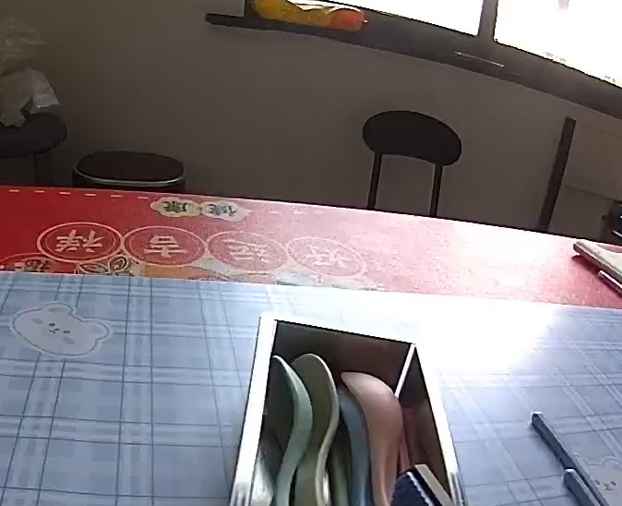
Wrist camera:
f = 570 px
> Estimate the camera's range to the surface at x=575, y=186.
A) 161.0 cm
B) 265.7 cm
A) 161.0 cm
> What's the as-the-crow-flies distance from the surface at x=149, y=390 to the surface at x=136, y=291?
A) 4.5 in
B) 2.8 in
A) 4.5 in
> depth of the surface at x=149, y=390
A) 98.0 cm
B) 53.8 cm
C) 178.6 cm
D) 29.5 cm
D) 29.5 cm
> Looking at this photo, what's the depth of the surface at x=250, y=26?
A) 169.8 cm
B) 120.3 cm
B) 120.3 cm
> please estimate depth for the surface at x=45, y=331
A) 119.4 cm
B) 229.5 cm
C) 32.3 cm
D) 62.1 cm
C) 32.3 cm
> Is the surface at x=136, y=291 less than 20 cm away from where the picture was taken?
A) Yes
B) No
B) No
